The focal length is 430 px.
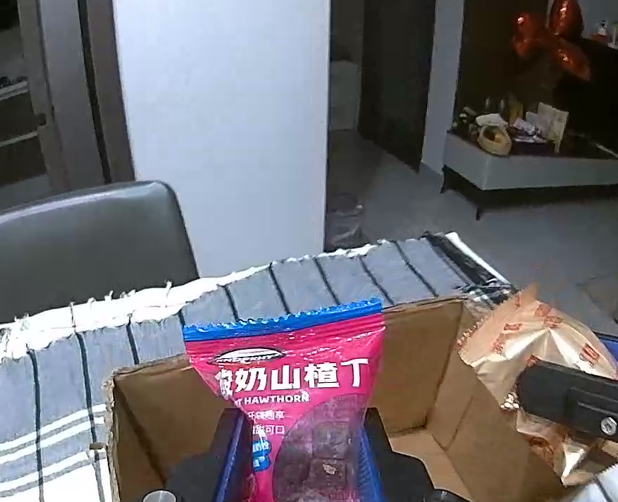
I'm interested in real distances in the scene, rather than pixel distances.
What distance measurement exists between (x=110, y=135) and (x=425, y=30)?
2.125 m

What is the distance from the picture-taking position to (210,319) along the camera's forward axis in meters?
0.477

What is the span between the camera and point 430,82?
8.200 ft

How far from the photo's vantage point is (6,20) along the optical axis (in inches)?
91.80

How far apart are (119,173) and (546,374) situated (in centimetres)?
125.7

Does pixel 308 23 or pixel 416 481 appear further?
pixel 308 23

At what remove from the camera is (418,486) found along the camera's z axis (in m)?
0.079

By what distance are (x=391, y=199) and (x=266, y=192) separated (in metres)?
1.211

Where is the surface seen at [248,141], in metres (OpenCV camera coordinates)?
(-0.179, -0.332, 1.268)

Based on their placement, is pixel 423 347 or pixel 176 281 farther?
pixel 176 281

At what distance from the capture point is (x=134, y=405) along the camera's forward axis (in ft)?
0.723

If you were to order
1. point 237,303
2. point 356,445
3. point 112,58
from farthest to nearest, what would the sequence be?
point 112,58 > point 237,303 > point 356,445

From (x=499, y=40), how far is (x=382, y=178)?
45.32 inches

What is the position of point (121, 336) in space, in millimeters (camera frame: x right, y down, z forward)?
(-212, 92, 450)

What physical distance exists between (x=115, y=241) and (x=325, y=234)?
1179 millimetres

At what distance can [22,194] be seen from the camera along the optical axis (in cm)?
251.7

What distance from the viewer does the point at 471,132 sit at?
2214mm

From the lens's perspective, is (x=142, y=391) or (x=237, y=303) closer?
(x=142, y=391)

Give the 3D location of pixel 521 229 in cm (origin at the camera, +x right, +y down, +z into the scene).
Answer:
(118.3, -14.9, 221.7)

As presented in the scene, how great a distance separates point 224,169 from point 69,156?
0.543 meters

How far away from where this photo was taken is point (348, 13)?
3087mm

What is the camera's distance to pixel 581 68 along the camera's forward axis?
78.21 inches

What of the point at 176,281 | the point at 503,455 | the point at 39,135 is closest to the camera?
the point at 503,455
